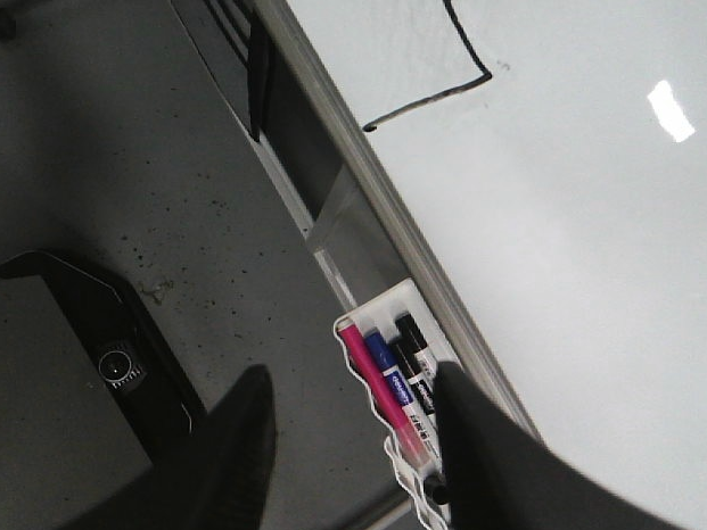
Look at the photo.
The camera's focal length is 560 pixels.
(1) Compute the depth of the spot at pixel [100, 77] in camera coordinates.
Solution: 116.8 centimetres
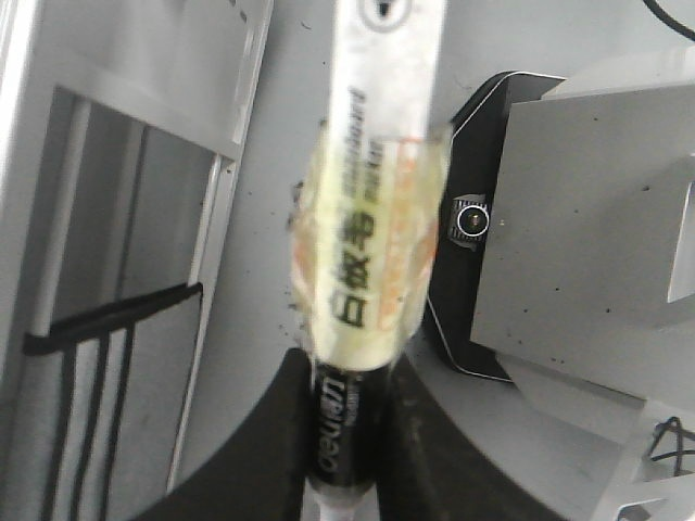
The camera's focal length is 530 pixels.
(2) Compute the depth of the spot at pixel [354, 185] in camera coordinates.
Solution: 8.2 centimetres
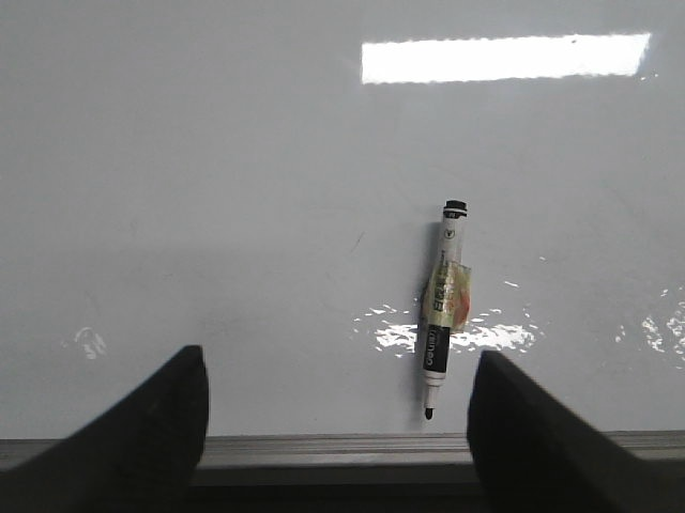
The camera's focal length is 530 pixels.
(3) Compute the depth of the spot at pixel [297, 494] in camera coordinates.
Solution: 34.9 centimetres
